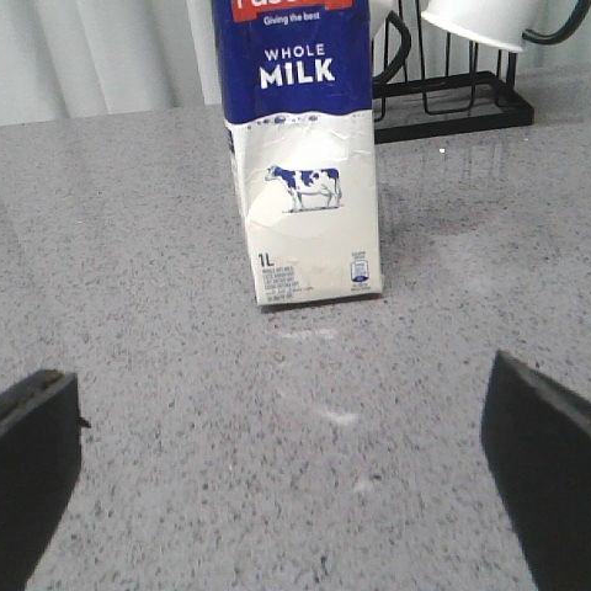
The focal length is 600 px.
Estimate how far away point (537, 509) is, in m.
0.086
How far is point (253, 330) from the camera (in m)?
0.346
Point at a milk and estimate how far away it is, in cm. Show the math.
Pixel: (294, 56)
Opposite edges: (232, 153), (373, 146)
Size in pixels = sqrt((373 - 232)^2 + (153 - 146)^2) = 141 px
True size: about 7.1 cm
Distance from the camera = focal length * true size / size in pixels = 600 * 7.1 / 141 = 30.2 cm
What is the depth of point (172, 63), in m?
0.698
